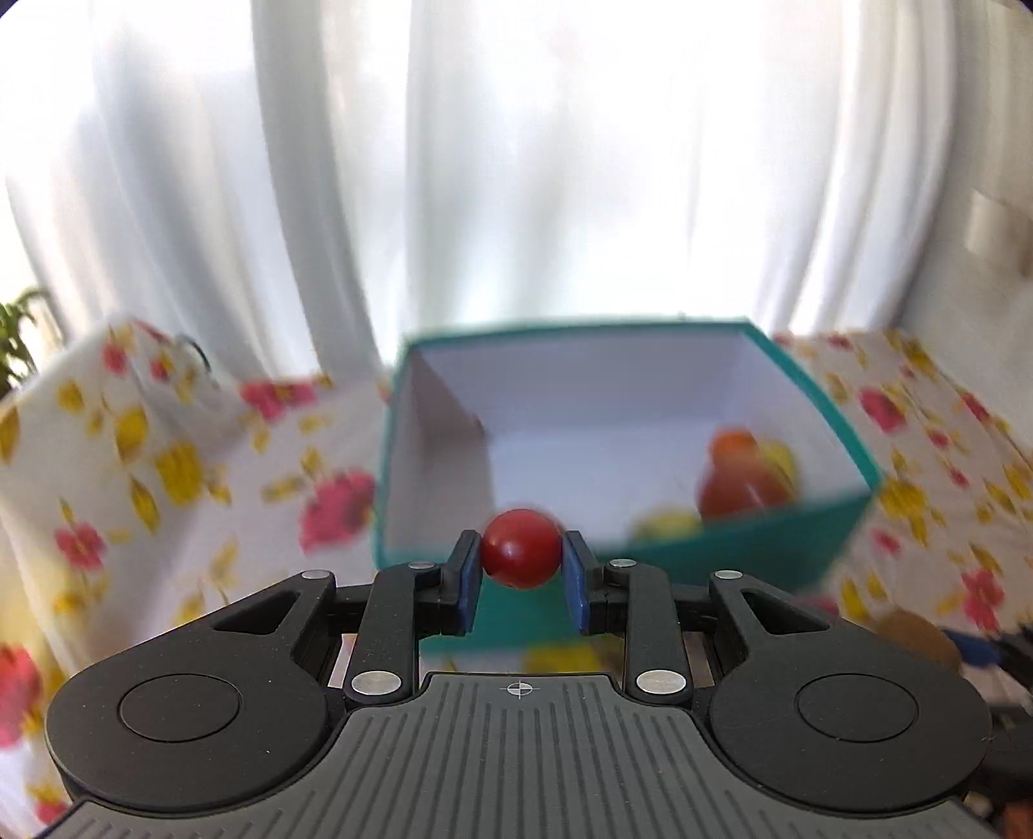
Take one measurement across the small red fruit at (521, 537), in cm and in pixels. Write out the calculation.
Real span ≈ 2.4 cm
Edge pixels: (521, 508), (521, 588)
Apparent span = 588 - 508 = 80 px
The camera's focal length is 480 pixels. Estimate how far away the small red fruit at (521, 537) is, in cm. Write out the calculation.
Distance = focal length · real span / apparent span = 480 · 2.4 / 80 = 14.4 cm
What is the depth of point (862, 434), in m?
0.413
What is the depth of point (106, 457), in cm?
28.6
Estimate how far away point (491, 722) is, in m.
0.054
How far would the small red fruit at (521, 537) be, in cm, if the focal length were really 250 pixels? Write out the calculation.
Distance = focal length · real span / apparent span = 250 · 2.4 / 80 = 7.5 cm
